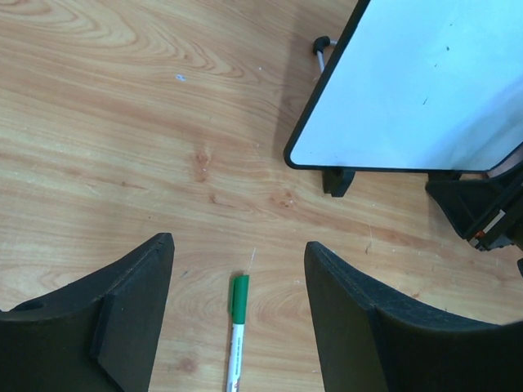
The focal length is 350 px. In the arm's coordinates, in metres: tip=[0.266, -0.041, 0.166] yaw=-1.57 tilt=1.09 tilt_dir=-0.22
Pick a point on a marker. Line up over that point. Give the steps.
Marker: pixel (241, 282)
Where the gripper would land: (165, 249)
Error right in the picture ≈ 0.066 m
Error up in the picture ≈ -0.026 m
Picture right, in the arm's axes = (cos(yaw), sin(yaw)) = (cos(-1.57), sin(-1.57)) = (0.001, -1.000)
Picture up, in the arm's axes = (-sin(yaw), cos(yaw)) = (1.000, 0.001)
Move = error right · picture right + error up · picture up = 0.066 · (0.001, -1.000) + (-0.026) · (1.000, 0.001) = (-0.026, -0.066) m
Goal = tip + move = (0.266, -0.041) + (-0.026, -0.066) = (0.240, -0.107) m
Length of the move = √((-0.026)² + (-0.066)²) = 0.071 m
Lined up before the move (within 0.02 m)? 0.071 ≥ 0.02, so no
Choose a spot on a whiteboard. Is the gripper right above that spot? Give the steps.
Whiteboard: pixel (450, 75)
Where the gripper would land: (165, 249)
Error right in the picture ≈ 0.191 m
Error up in the picture ≈ 0.139 m
Picture right, in the arm's axes = (cos(yaw), sin(yaw)) = (cos(-1.57), sin(-1.57)) = (0.001, -1.000)
Picture up, in the arm's axes = (-sin(yaw), cos(yaw)) = (1.000, 0.001)
Move = error right · picture right + error up · picture up = 0.191 · (0.001, -1.000) + 0.139 · (1.000, 0.001) = (0.139, -0.191) m
Goal = tip + move = (0.266, -0.041) + (0.139, -0.191) = (0.405, -0.232) m
Length of the move = √(0.139² + (-0.191)²) = 0.236 m
Lined up (within 0.02 m)? 0.236 ≥ 0.02, so no
